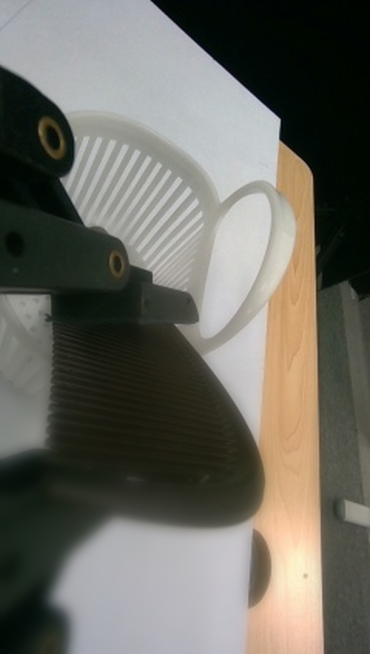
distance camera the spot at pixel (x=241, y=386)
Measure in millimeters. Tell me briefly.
277 mm.
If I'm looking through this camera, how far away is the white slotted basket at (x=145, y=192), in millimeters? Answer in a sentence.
The white slotted basket at (x=145, y=192) sits about 206 mm away.
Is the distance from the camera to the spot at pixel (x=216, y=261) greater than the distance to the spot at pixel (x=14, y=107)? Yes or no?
Yes.
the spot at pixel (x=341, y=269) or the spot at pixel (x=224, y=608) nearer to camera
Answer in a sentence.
The spot at pixel (x=224, y=608) is closer.
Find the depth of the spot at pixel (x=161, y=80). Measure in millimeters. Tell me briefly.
360 mm or so.
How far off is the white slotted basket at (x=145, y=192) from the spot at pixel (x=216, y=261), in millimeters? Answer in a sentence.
I get 121 mm.
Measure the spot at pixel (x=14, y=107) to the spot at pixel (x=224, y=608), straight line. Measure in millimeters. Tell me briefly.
About 267 mm apart.
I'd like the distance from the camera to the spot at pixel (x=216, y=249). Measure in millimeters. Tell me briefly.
Somewhere near 318 mm.
